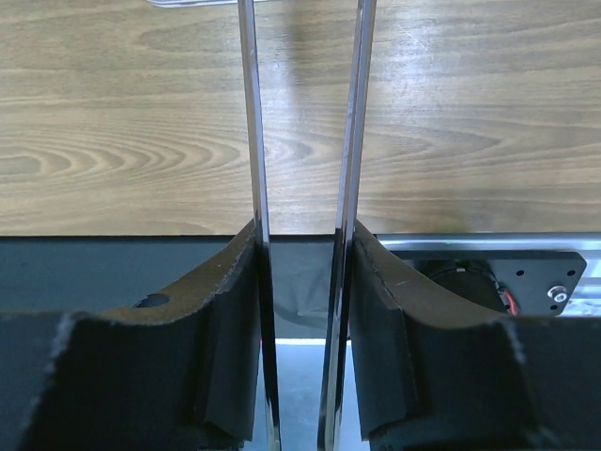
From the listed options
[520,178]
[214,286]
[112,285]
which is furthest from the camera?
[112,285]

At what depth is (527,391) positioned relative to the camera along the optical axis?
0.033 metres

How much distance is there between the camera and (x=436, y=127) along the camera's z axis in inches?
9.48

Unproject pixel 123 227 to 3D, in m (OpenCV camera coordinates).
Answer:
(-0.148, 0.001, 0.298)

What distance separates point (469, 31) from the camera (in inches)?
8.25

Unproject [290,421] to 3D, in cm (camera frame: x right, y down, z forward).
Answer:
(-1.7, 23.6, 44.4)

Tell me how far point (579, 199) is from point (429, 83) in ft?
0.481

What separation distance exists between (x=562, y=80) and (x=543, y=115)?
0.071 feet

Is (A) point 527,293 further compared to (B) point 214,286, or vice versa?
(A) point 527,293

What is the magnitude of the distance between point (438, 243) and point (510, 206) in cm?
5.9

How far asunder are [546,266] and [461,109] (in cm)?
14.9

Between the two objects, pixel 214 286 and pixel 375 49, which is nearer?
pixel 214 286

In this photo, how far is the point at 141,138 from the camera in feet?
0.837

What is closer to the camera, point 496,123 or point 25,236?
point 496,123

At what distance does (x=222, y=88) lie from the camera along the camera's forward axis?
234mm

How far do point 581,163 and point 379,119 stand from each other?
144mm

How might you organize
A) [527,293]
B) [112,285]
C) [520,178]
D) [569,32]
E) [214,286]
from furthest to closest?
[112,285] → [527,293] → [520,178] → [569,32] → [214,286]

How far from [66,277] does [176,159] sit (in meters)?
0.170

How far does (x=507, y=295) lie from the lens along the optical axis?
30.2 cm

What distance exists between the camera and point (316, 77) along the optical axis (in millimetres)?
227

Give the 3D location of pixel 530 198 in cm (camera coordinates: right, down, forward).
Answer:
(16.5, -2.1, 26.6)

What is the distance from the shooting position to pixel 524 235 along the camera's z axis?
0.931 ft

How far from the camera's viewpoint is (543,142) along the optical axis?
0.243 meters
